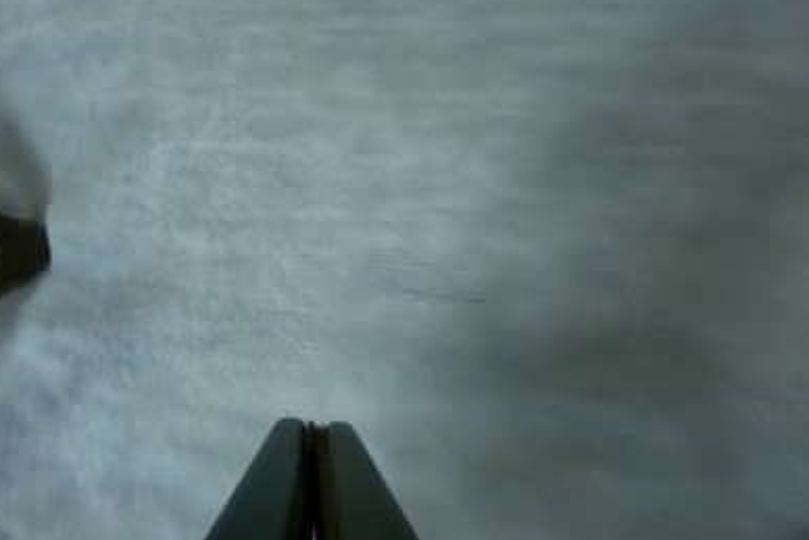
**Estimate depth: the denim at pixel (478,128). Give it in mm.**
About 145 mm.

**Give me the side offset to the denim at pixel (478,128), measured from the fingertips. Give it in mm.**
Right: 35 mm.

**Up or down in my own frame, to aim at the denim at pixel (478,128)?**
Up.

